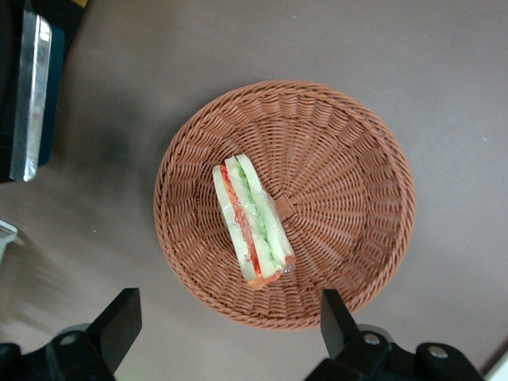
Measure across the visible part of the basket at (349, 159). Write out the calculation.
Real span ≈ 29.2 cm
Edge pixels: (163, 252), (404, 156)
Apparent span = √((404 - 163)² + (252 - 156)²) = 259 px
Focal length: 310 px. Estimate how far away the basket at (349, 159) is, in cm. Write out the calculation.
Depth = focal length × real span / apparent span = 310 × 29.2 / 259 = 34.9 cm
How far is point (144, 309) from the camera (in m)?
0.45
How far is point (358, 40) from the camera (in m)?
0.35
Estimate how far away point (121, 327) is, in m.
0.13
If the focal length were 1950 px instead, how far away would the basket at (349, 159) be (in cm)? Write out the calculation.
Depth = focal length × real span / apparent span = 1950 × 29.2 / 259 = 219.8 cm
